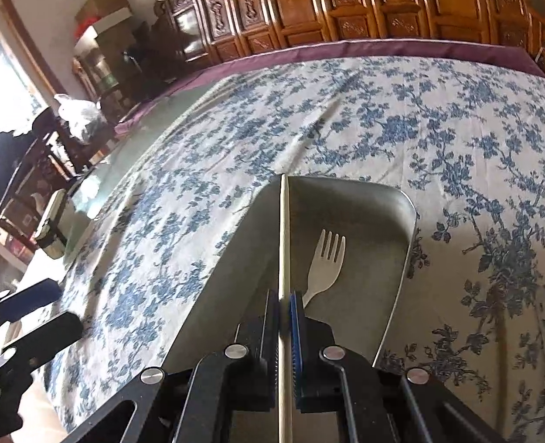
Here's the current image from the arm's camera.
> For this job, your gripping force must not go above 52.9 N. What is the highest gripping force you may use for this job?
The highest gripping force I may use is 52.9 N.
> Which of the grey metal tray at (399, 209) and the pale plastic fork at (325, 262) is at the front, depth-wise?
the grey metal tray
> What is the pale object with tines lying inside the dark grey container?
It is a fork.
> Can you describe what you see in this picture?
A black gripper holds a thin pale stick over a dark grey container with a fork in it, on a table with a blue and white floral cloth.
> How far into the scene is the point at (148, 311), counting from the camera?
25.2 cm
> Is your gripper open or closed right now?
Closed on a thin stick
